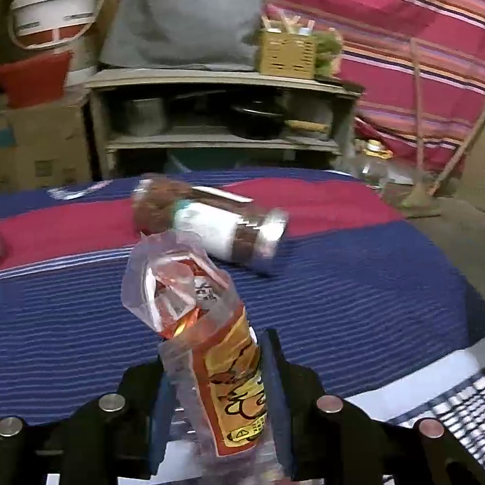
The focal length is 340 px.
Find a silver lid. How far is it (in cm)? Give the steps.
Position in the image: (270, 234)
Endpoints: (258, 272), (279, 209)
Size in the image = √((279 − 258)² + (272 − 209)²) = 66 px
Actual size ≈ 5.4 cm
Depth = focal length × actual size ÷ size in the image = 340 × 5.4 ÷ 66 = 27.8 cm
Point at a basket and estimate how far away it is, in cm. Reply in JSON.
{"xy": [285, 55], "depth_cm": 80.8}
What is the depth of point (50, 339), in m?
0.233
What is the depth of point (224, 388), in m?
0.109
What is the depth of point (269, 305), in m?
0.270
